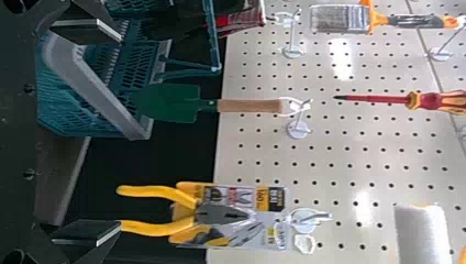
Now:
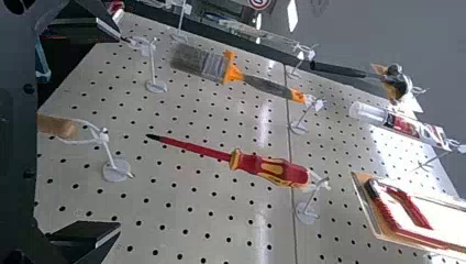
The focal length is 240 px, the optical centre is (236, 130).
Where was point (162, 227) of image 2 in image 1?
[349, 165]
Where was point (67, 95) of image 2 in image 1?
[232, 79]
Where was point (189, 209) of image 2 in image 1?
[364, 149]
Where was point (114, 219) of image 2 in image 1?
[313, 165]
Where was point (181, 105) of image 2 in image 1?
[319, 62]
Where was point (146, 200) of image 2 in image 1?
[329, 148]
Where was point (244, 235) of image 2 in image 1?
[418, 163]
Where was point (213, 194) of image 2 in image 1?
[379, 133]
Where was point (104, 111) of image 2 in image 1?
[265, 85]
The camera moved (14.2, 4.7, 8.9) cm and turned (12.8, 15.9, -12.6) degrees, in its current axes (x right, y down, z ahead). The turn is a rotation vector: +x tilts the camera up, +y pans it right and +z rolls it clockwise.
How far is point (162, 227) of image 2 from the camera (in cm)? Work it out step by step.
Match in image 1: (349, 165)
Lens distortion: small
With the camera's turn undone = (349, 165) rotated by (-12.8, -15.9, 12.6) degrees = (265, 234)
Shift in x = 265 - 162 = 103 px
Pixels from centre = 265 - 236 = 29 px
Depth = (focal length * move right - pixels from centre * move ahead) / shift = (240 * 14.2 - 29 * 8.9) / 103 = (3408 - 258.1) / 103 = 3149.9 / 103 = 30.6 cm
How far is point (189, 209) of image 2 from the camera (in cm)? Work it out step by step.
Match in image 1: (364, 149)
Lens distortion: small
With the camera's turn undone = (364, 149) rotated by (-12.8, -15.9, 12.6) degrees = (280, 220)
Shift in x = 280 - 189 = 91 px
Pixels from centre = 280 - 236 = 44 px
Depth = (focal length * move right - pixels from centre * move ahead) / shift = (240 * 14.2 - 44 * 8.9) / 91 = (3408 - 391.6) / 91 = 3016.4 / 91 = 33.1 cm
